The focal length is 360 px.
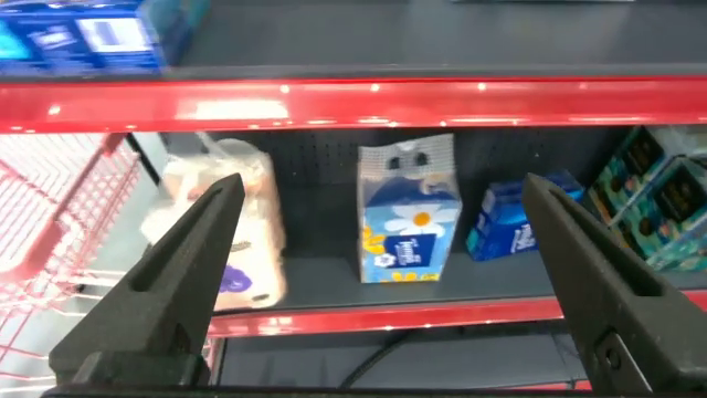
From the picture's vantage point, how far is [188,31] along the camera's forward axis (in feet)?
1.042

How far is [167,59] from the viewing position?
27.9cm

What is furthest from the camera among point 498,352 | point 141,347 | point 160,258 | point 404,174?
point 498,352

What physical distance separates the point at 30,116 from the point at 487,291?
63.2 cm

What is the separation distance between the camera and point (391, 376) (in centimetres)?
90.0

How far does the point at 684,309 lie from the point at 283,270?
58.0cm

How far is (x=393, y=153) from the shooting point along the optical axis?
0.488m

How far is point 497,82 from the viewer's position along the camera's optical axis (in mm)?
295

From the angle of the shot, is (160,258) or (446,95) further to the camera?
(446,95)

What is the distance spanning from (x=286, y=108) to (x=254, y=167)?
268 mm

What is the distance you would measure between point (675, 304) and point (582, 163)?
0.819 meters

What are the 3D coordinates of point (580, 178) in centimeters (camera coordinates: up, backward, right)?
(4.7, -80.1, 49.7)

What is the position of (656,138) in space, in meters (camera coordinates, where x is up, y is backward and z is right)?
(0.101, -0.600, 0.497)

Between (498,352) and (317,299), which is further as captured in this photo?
(498,352)

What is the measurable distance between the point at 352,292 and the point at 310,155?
279mm

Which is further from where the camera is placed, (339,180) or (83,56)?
(339,180)

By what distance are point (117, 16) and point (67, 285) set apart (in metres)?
0.459

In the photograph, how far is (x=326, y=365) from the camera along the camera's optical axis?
918mm

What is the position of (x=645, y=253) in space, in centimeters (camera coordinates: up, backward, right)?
(-9.2, -62.9, 50.2)

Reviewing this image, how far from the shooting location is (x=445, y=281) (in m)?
0.637

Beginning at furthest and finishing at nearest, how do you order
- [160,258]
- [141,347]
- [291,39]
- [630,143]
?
[630,143] → [291,39] → [160,258] → [141,347]

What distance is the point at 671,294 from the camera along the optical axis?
79 mm

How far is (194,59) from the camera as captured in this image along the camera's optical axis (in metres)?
0.306
